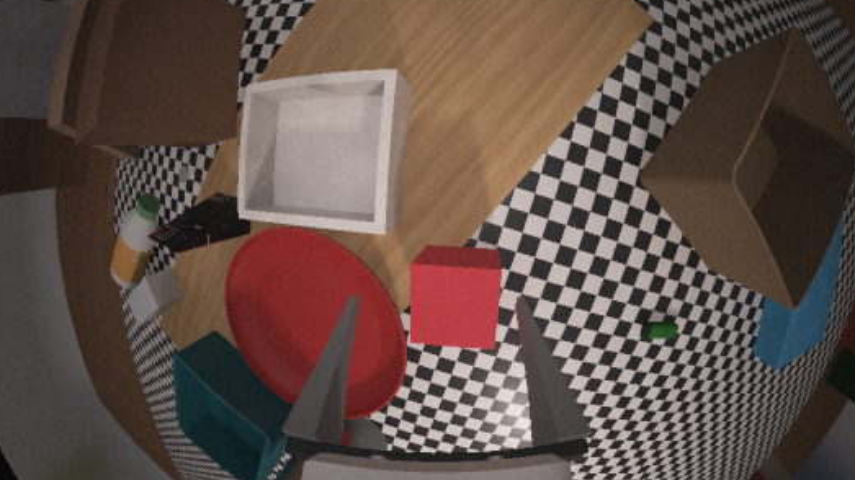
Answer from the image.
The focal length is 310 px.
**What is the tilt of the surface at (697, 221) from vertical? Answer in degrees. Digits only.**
0

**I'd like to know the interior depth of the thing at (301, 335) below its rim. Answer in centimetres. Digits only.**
1.9

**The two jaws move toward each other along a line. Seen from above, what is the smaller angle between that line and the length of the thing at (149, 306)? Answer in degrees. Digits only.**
28

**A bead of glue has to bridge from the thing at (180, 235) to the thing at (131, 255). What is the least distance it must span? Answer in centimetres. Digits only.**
9.0

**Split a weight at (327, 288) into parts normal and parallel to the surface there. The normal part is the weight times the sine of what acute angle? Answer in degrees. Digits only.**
90

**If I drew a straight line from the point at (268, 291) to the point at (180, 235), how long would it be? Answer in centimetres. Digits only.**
10.0

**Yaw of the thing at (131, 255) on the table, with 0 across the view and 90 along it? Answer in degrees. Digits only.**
41

